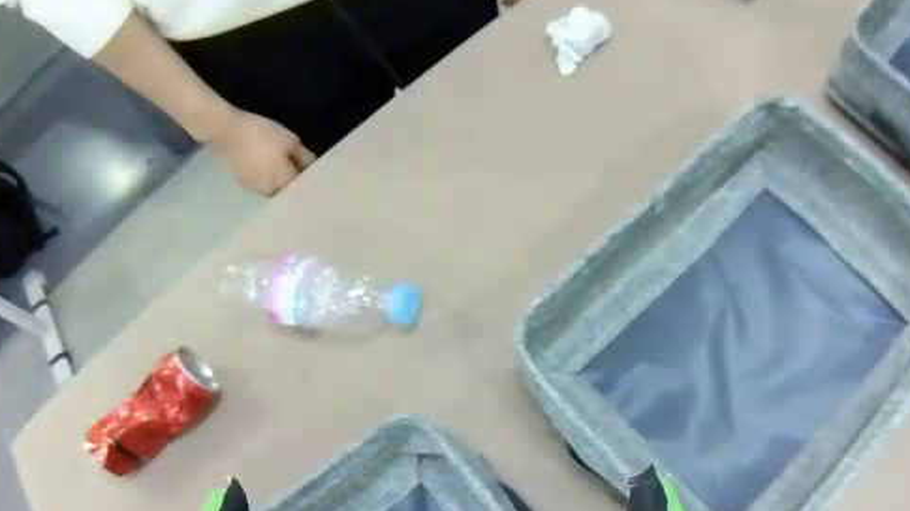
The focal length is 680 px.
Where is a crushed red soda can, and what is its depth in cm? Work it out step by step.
Location: (177, 393)
Opposite edges: (133, 393), (175, 437)
Size in the image = sqrt((175 - 133)^2 + (437 - 393)^2) = 61 px
True size ≈ 5.2 cm
Depth = focal length * true size / size in the image = 680 * 5.2 / 61 = 58.0 cm
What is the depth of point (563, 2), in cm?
61.1
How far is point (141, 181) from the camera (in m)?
2.070
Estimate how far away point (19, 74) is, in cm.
249.2
